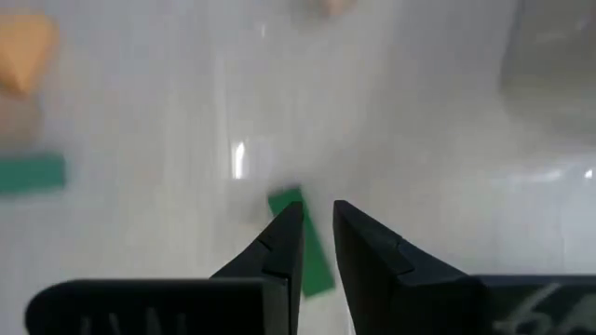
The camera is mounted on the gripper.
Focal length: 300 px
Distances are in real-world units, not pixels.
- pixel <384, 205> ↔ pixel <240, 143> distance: 11.5 cm.
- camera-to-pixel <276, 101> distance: 22.5 cm.
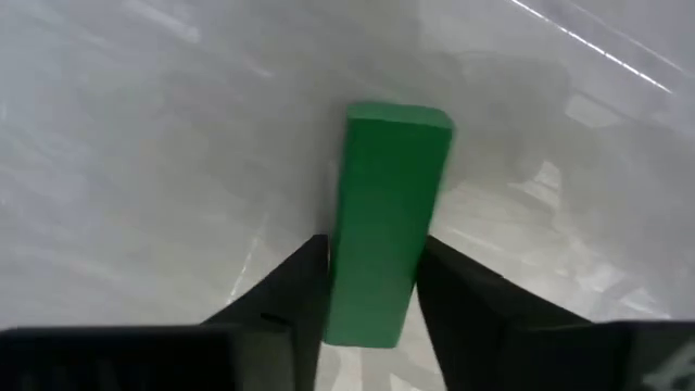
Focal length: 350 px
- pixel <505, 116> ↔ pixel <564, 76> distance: 1.7 cm.
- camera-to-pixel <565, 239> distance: 11.3 cm.
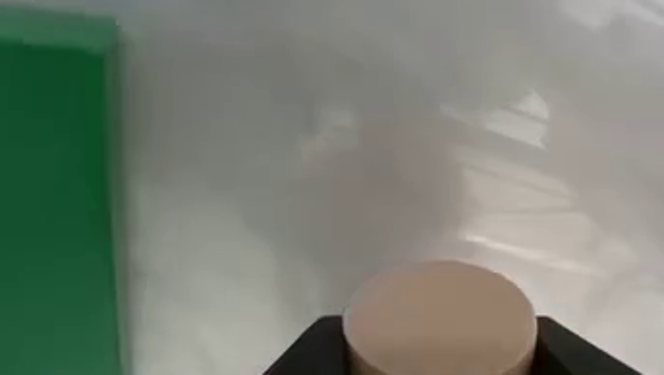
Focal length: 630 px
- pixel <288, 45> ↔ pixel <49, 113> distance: 3.7 cm.
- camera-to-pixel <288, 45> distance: 10.4 cm.
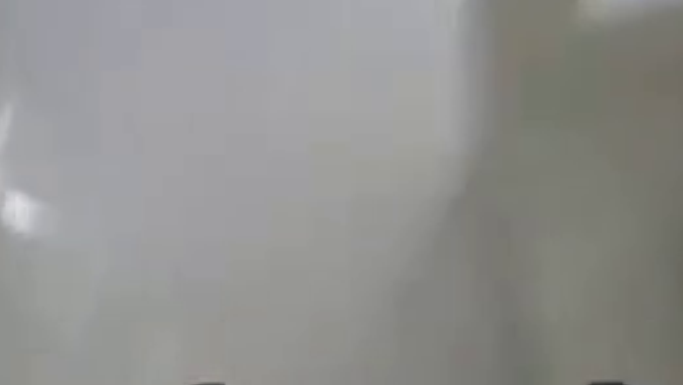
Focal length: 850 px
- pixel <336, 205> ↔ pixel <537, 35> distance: 8.4 cm.
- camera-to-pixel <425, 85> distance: 29.4 cm.
